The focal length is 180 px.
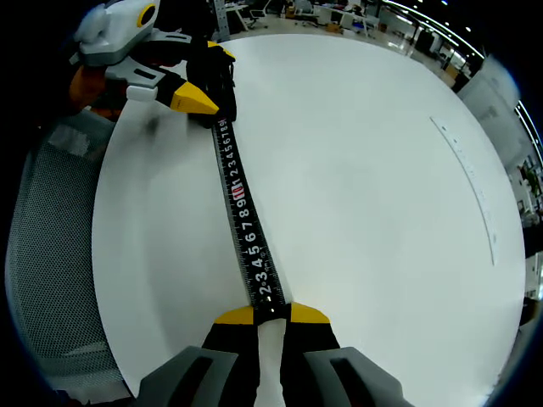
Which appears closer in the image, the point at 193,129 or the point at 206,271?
the point at 206,271

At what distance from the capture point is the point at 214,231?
0.144 m

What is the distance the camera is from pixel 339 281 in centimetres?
13.2

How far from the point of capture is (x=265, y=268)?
11.3 cm

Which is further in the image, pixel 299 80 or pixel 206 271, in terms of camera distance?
pixel 299 80

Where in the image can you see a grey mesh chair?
(50, 279)

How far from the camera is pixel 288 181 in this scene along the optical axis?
0.522 feet

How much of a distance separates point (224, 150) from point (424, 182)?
232mm

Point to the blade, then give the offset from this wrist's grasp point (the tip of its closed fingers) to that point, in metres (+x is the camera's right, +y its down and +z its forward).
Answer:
(243, 215), offset (-0.026, -0.061, 0.000)

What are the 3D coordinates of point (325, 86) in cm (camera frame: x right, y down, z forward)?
(7.8, -19.6, 21.3)

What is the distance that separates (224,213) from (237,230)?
0.112 feet

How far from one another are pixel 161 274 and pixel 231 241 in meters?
0.073

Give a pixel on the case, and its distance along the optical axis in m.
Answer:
(217, 80), 0.146 m

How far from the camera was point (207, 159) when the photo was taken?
0.167m

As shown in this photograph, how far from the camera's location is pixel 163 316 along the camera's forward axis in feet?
0.392

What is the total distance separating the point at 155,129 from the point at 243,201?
186 mm

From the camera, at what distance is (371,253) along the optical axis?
0.139 metres

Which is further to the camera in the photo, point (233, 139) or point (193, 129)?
point (193, 129)

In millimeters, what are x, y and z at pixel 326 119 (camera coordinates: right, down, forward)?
(62, -115, 186)

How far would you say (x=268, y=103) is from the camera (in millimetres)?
194
